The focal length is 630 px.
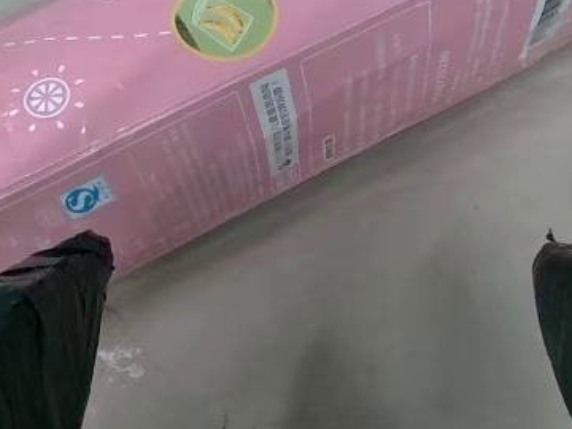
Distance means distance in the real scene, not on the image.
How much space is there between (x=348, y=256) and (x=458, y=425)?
45mm

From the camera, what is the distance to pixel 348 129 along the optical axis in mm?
158

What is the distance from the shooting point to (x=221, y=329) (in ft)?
0.469

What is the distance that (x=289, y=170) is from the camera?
0.520 feet

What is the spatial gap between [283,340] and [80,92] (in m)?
0.069

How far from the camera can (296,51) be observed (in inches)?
5.17

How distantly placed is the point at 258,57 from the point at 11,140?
0.176 feet

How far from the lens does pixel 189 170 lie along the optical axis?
0.463 feet

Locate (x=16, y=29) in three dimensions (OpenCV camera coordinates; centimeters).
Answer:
(-6.2, -4.3, 14.1)

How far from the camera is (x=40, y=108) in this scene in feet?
0.420

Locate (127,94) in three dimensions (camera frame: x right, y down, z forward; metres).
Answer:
(-0.033, -0.025, 0.129)

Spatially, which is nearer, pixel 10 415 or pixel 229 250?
pixel 10 415

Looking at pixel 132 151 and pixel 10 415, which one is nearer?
pixel 10 415

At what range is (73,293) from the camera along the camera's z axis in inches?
3.28

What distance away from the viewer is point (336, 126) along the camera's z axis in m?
0.154

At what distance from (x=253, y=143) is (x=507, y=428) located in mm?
79

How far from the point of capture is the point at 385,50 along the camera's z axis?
5.62 inches

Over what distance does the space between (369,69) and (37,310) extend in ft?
0.324

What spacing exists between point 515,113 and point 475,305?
5.7 centimetres

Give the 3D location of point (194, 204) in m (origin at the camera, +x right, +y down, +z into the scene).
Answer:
(-0.022, -0.002, 0.150)

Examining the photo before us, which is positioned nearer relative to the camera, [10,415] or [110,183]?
[10,415]
